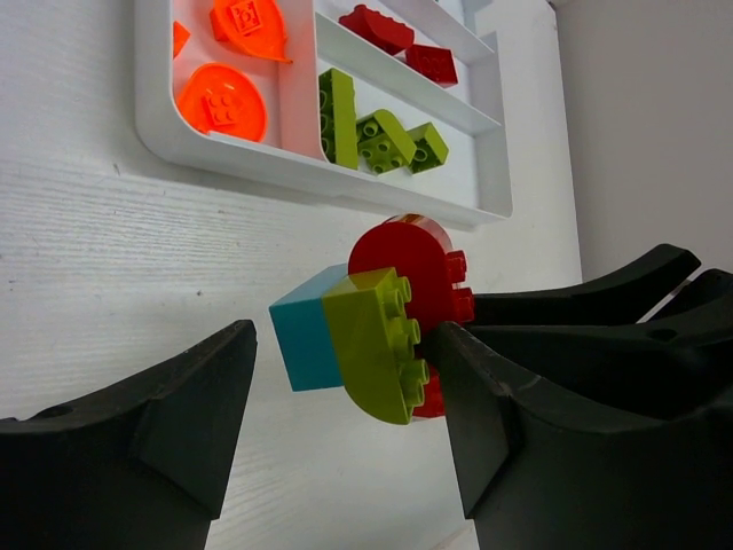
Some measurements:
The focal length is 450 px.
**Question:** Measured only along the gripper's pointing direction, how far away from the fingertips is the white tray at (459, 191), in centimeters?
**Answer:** ~27.0 centimeters.

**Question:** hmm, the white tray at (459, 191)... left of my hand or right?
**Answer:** Right.

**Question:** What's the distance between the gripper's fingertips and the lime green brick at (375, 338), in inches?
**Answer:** ~0.4 inches.

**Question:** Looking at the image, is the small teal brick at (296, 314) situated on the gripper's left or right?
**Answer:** Left.

